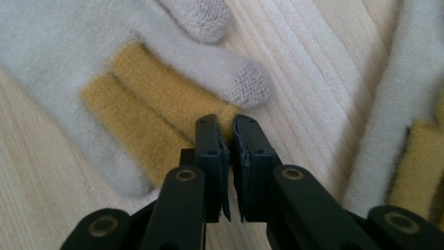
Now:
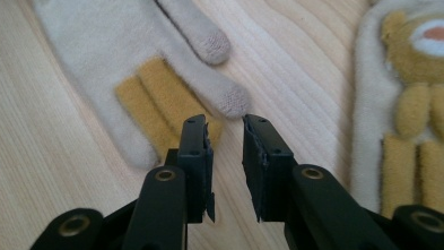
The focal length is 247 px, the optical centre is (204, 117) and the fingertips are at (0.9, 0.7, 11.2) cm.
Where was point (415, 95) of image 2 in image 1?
out of view
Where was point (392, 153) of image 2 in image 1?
[419, 147]
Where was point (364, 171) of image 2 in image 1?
[373, 165]
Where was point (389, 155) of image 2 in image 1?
[413, 150]
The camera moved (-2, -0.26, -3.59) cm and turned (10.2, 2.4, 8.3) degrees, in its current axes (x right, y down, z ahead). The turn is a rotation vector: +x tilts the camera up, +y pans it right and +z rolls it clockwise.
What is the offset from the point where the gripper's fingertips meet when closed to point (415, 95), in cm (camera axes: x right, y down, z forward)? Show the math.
Same point in image 1: out of view, so can't triangulate
Depth by eye ~ 13.1 cm
Right of the camera ~ 11.4 cm
Down from the camera ~ -1.2 cm
From the fingertips = (right, down, depth) - fingertips = (11.4, -1.2, 13.1) - (0.9, 0.7, 11.2) = (10.5, -1.9, 1.9) cm
Between the fingers? no
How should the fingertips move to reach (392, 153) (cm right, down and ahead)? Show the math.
Same point in image 1: (419, 147)
Lens distortion: small
Without the rotation = (419, 147) rotated by (-10.2, -2.4, -8.3) degrees = (412, 160)
Shift in x = 412 - 392 = 20 px
Pixels from centre = 412 - 204 = 208 px
Depth = (focal length * move right - pixels from centre * move ahead) / shift = (247 * (-2) - 208 * (-3.59)) / 20 = (-494 - (-746.72)) / 20 = 252.72 / 20 = 12.6 cm
Right of the camera = (x - centre x) * depth / focal length = (392 - 204) * 12.6 / 247 = 9.6 cm
Down from the camera = (y - centre y) * depth / focal length = (153 - 117) * 12.6 / 247 = 1.8 cm
From the fingertips = (right, down, depth) - fingertips = (9.6, 1.8, 12.6) - (0.9, 0.7, 11.2) = (8.7, 1.1, 1.4) cm
Between the fingers? no
